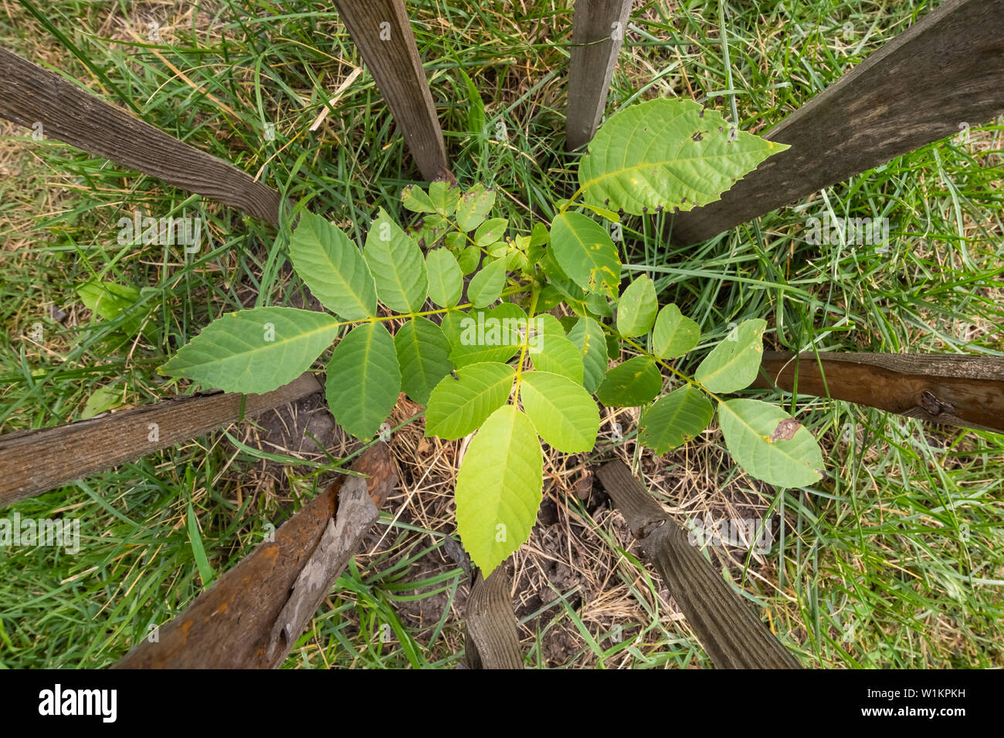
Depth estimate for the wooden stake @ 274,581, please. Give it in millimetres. 556 mm
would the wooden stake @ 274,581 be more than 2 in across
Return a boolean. True
